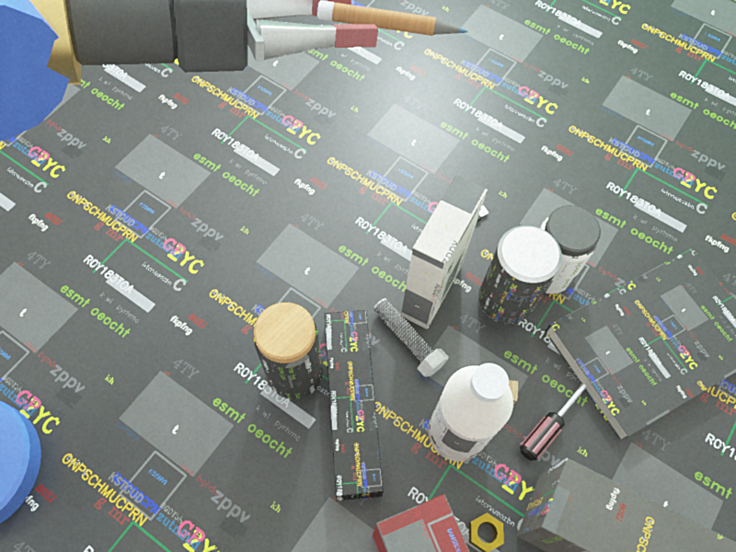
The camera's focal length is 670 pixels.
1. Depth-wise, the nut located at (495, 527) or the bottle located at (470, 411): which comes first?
The bottle.
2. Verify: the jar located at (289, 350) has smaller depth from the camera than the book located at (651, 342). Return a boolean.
True
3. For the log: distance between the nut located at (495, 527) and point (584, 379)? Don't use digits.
Nineteen centimetres.
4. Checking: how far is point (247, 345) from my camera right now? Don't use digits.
Seventy-six centimetres.
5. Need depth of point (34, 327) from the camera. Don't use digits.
Seventy-six centimetres.
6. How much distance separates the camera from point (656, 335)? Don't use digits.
Seventy-five centimetres.
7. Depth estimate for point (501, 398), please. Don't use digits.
Fifty-seven centimetres.
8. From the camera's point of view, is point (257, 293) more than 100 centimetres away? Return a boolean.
False
